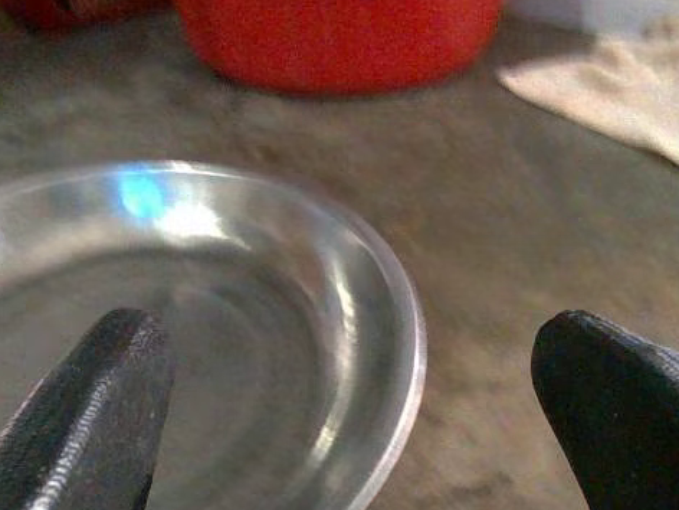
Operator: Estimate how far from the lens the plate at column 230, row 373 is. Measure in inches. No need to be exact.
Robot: Around 7 inches.
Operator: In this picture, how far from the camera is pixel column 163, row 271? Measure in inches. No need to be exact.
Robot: Around 9 inches.
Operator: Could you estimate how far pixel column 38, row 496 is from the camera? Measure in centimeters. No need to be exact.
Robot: Around 6 centimeters.
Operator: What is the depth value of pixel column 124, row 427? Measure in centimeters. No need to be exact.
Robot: Around 7 centimeters.
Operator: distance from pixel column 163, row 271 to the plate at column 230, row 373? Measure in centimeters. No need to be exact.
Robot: Around 6 centimeters.
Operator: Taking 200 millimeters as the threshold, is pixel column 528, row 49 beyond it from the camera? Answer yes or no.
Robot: Yes.
